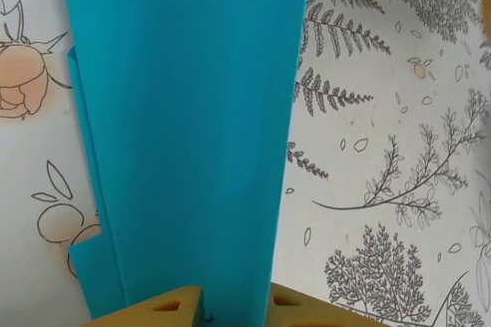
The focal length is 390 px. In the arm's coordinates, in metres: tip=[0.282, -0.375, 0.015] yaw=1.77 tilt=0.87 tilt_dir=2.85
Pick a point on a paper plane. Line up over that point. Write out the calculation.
Paper plane: pixel (194, 117)
Spot straight below the gripper: (210, 301)
Error right in the image ≈ -0.013 m
Error up in the image ≈ 0.042 m
Image right, in the arm's axes = (cos(yaw), sin(yaw)) = (cos(1.77), sin(1.77)) = (-0.198, 0.980)
Image up, in the arm's axes = (-sin(yaw), cos(yaw)) = (-0.980, -0.198)
Move = error right × image right + error up × image up = -0.013 × (-0.198, 0.980) + 0.042 × (-0.980, -0.198) = (-0.039, -0.021) m
New position = tip + move = (0.282, -0.375) + (-0.039, -0.021) = (0.243, -0.396) m
Distance to move = √((-0.039)² + (-0.021)²) = 0.044 m
Lined up before moving (within 0.02 m)? 0.044 ≥ 0.02, so no
